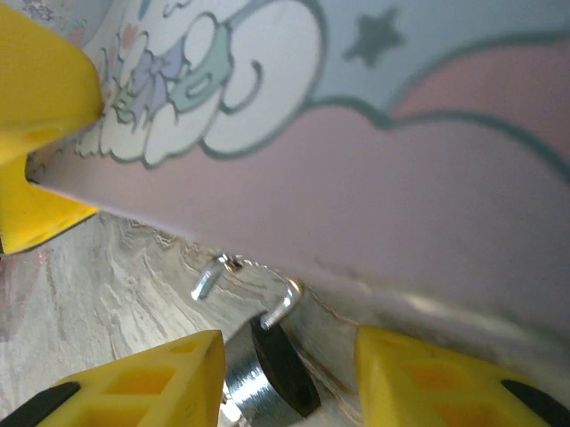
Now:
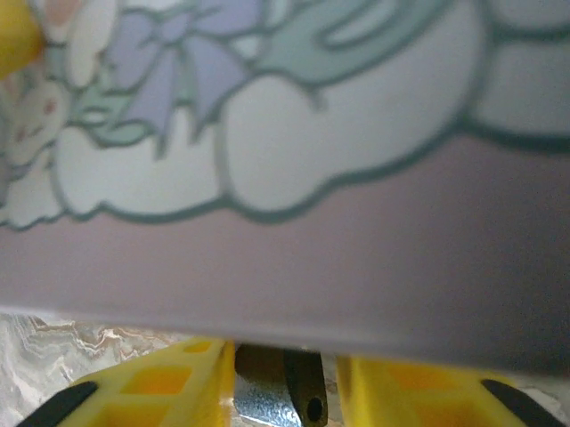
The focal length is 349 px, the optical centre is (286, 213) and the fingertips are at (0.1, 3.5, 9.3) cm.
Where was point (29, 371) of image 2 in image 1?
[122, 257]
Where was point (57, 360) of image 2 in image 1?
[141, 250]
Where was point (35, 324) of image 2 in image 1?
[131, 222]
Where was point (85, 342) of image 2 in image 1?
[162, 238]
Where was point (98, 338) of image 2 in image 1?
[171, 235]
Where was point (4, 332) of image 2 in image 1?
[110, 227]
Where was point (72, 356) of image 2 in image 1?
[152, 247]
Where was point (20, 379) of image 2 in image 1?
[115, 262]
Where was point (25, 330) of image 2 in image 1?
[124, 227]
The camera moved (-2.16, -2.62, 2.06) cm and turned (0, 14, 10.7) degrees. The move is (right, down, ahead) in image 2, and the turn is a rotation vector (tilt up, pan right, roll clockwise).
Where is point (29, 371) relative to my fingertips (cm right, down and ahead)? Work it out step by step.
Match in image 1: (122, 257)
Lens distortion: small
Without the rotation = (122, 257) rotated by (0, -14, -10.7) degrees = (16, 307)
Shift in y = 307 - 371 = -64 px
Pixels from centre = 307 - 213 = 94 px
Depth = (focal length × move down - pixels from centre × move ahead) / shift = (349 × (-2.62) - 94 × 2.06) / (-64) = (-914.38 - 193.64) / (-64) = -1108.02 / (-64) = 17.3 cm
Right of the camera ≈ -12.9 cm
Down from the camera ≈ 7.9 cm
Offset = (right, down, depth) - fingertips = (-12.9, 7.9, 17.3) - (0.1, 3.5, 9.3) = (-13.0, 4.4, 8.0) cm
If I closed now, would that point be between the fingertips? no
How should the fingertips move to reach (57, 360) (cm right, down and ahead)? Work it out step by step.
Match in image 1: (141, 250)
Lens distortion: small
Without the rotation = (141, 250) rotated by (0, -14, -10.7) degrees = (39, 294)
Shift in y = 294 - 360 = -66 px
Pixels from centre = 294 - 213 = 81 px
Depth = (focal length × move down - pixels from centre × move ahead) / shift = (349 × (-2.62) - 81 × 2.06) / (-66) = (-914.38 - 166.86) / (-66) = -1081.24 / (-66) = 16.4 cm
Right of the camera ≈ -10.9 cm
Down from the camera ≈ 7.0 cm
Offset = (right, down, depth) - fingertips = (-10.9, 7.0, 16.4) - (0.1, 3.5, 9.3) = (-11.0, 3.5, 7.1) cm
If I closed now, would that point be between the fingertips? no
